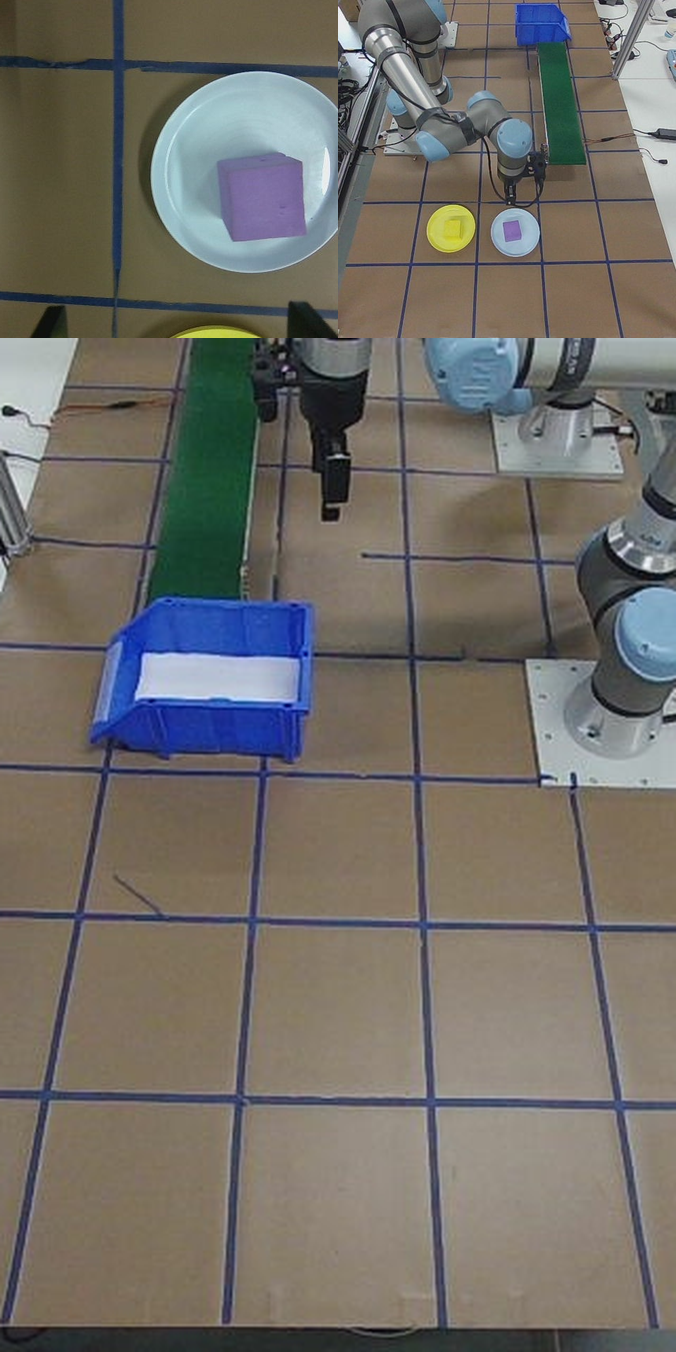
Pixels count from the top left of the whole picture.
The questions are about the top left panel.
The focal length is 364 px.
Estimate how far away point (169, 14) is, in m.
0.366
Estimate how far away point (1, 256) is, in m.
0.429
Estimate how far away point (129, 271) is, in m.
0.424
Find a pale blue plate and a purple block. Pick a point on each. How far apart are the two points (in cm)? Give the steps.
Pale blue plate: at (209, 140), depth ≈ 38.2 cm
Purple block: at (261, 197), depth ≈ 33.4 cm
Difference in the image plane ≈ 7.0 cm
Depth difference = 38.2 − 33.4 = 4.8 cm
Distance = √(difference in the image plane² + depth difference²) = √(7.0² + 4.8²) = 8.5 cm
